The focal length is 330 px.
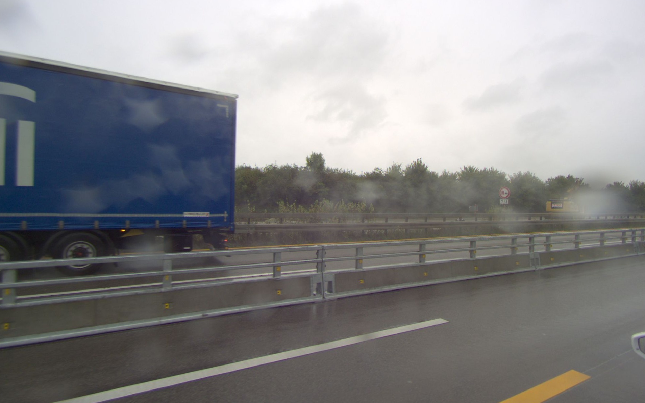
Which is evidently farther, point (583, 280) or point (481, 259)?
point (583, 280)

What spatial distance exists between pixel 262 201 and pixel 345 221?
653 cm

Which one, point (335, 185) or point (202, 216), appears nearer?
point (202, 216)

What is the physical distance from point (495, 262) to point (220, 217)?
6551 mm

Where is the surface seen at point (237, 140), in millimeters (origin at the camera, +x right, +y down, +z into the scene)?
(-2063, -1415, 8053)

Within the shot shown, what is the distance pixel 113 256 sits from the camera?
3.90 metres

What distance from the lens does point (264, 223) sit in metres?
8.40

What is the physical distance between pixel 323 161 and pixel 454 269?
3877 cm

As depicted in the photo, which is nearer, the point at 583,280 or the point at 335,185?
the point at 583,280

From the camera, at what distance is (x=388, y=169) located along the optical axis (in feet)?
159

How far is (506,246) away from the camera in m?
7.73

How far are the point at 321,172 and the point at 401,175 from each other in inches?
532

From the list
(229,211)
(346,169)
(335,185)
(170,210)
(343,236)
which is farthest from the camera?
(346,169)

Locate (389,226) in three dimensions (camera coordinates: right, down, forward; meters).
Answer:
(3.15, 1.11, 15.50)

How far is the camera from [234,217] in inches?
315

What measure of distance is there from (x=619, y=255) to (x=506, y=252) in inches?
219

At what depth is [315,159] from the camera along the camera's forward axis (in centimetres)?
4463

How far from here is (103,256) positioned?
3842mm

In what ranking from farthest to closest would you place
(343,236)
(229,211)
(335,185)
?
(335,185), (343,236), (229,211)

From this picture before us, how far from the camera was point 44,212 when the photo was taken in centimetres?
630

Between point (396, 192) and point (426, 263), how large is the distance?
42563mm

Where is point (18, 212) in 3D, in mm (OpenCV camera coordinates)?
(-5558, 195, 6134)

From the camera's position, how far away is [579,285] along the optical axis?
29.8 ft
